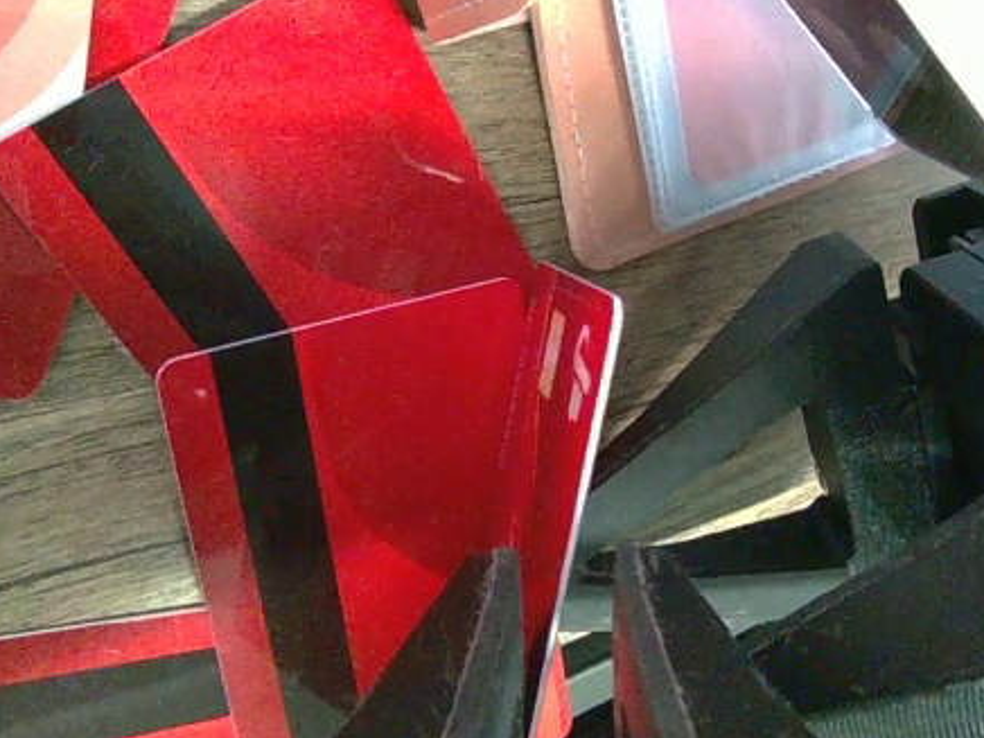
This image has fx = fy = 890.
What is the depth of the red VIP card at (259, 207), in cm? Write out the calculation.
Actual span ≈ 5.3 cm
Edge pixels: (88, 297), (450, 109)
Span in the image = sqrt((450 - 88)^2 + (297 - 109)^2) = 408 px
Distance = focal length * actual span / span in the image = 890 * 5.3 / 408 = 11.6 cm
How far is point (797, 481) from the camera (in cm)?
18.4
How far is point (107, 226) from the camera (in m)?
0.106
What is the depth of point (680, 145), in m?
0.140
